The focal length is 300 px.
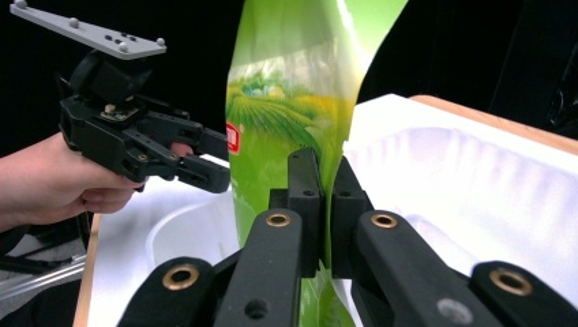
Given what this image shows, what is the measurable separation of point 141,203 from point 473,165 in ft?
1.175

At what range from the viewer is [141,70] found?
9.06 inches

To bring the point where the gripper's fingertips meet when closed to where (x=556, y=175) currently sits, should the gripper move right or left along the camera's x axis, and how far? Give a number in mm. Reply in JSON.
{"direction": "right", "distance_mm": 148}

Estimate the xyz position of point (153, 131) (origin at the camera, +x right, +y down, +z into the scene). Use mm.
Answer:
(-120, -28, 262)

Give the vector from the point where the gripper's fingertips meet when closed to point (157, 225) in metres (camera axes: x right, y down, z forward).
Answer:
(-0.089, 0.032, 0.069)

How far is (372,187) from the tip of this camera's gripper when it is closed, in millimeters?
149

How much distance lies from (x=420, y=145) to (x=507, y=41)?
1.150 meters

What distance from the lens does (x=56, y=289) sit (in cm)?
34.3

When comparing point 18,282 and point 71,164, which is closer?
point 71,164

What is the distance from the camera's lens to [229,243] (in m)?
0.209

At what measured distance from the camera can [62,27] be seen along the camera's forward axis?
18.7 centimetres

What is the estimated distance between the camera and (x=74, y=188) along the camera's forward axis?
0.752 ft

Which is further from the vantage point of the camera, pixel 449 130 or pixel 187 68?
pixel 187 68

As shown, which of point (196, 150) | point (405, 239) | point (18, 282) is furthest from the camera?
point (18, 282)

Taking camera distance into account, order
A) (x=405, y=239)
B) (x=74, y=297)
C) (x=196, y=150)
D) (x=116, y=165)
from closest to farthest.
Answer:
(x=405, y=239) → (x=116, y=165) → (x=196, y=150) → (x=74, y=297)

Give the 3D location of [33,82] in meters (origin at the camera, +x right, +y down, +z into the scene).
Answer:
(-0.622, -0.197, 0.717)

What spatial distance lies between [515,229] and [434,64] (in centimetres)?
127.2

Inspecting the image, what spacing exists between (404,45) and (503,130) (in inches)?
36.32

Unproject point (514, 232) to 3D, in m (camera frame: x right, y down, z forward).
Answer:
(0.158, 0.048, 0.206)

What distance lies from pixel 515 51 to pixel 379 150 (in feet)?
3.935

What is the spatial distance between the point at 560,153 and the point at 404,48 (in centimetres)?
100.3

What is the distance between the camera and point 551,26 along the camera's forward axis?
104.7 centimetres

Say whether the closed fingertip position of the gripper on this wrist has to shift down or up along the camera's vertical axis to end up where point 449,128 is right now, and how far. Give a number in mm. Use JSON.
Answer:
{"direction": "up", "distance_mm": 33}

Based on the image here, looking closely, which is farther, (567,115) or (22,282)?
(567,115)

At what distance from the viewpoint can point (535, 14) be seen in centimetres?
101.4

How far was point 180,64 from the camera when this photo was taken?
85.0 cm

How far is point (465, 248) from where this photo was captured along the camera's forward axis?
239 mm
